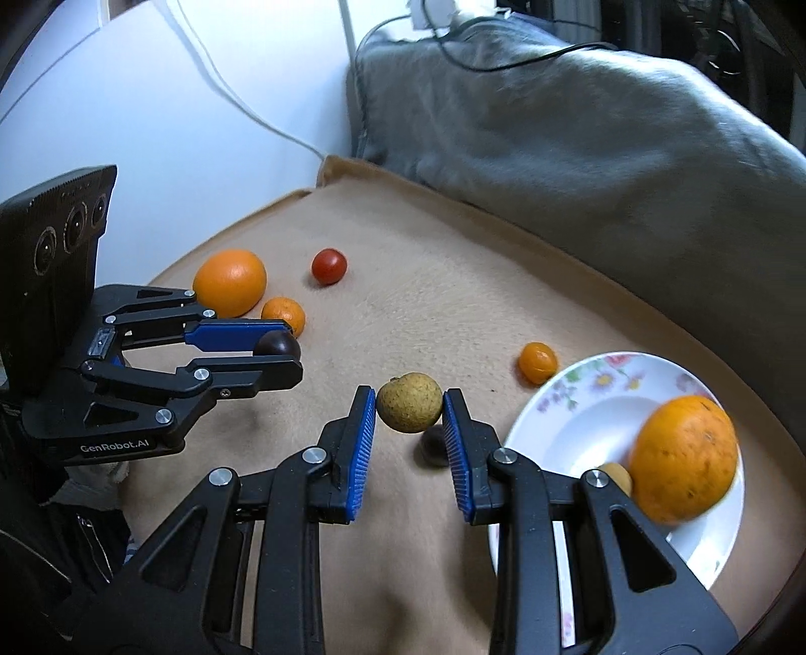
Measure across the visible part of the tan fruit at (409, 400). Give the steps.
Physical size ≈ 2.3 cm
Endpoints: (409, 373), (409, 433)
Apparent size = 433 − 373 = 60 px
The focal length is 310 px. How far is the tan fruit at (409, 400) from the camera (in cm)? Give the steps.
Depth = focal length × physical size / apparent size = 310 × 2.3 / 60 = 11.9 cm
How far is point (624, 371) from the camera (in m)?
0.155
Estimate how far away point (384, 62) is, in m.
0.277
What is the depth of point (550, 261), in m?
0.243
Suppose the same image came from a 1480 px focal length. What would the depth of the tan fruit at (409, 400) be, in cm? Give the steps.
Depth = focal length × physical size / apparent size = 1480 × 2.3 / 60 = 56.7 cm
